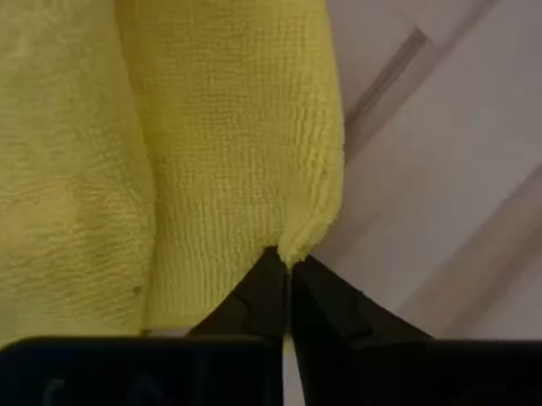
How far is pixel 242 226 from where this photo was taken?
0.097m

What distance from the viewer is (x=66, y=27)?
74 mm

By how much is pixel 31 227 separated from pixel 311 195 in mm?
69

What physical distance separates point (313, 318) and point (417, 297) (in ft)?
0.136

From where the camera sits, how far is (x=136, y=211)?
9.1 centimetres

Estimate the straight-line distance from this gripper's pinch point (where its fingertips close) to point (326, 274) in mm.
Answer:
25

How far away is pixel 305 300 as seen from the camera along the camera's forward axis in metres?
0.081

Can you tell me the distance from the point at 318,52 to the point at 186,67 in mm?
31

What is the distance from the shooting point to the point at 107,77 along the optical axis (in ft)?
0.263

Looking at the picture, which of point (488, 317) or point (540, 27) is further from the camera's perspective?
point (488, 317)

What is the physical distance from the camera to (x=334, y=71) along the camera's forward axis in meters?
0.081

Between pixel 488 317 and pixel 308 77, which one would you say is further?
pixel 488 317

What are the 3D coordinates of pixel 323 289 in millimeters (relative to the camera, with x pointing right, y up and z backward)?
(11, -18, -78)

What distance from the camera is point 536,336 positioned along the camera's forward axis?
10.7cm

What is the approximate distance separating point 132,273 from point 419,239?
0.075m

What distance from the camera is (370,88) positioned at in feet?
0.273

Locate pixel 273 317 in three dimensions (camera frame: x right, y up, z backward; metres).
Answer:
(0.000, -0.020, -0.065)

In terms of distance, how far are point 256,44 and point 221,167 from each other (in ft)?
0.099

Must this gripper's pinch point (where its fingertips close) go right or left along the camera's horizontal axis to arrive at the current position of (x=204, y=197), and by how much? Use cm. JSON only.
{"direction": "left", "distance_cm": 2.3}

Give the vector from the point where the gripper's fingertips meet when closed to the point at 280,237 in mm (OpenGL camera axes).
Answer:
(-3, 11, 13)

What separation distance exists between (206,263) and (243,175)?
0.026m

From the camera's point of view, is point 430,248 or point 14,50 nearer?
point 14,50

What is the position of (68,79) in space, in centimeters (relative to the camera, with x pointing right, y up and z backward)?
(-4.4, 2.7, -7.8)

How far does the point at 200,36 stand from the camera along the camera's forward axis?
82 mm
